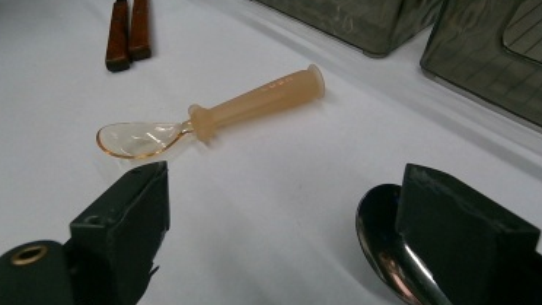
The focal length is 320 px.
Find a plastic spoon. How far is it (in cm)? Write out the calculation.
Pixel: (130, 139)
Endpoints: (102, 150), (323, 84)
Span in the image = sqrt((323 - 102)^2 + (150 - 84)^2) = 231 px
Physical span ≈ 13.3 cm
Distance from the camera = focal length * physical span / span in the image = 320 * 13.3 / 231 = 18.4 cm
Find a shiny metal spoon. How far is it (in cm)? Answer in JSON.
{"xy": [402, 272], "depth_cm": 11.0}
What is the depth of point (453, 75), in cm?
18.3
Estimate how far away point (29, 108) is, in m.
0.215
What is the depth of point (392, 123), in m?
0.175
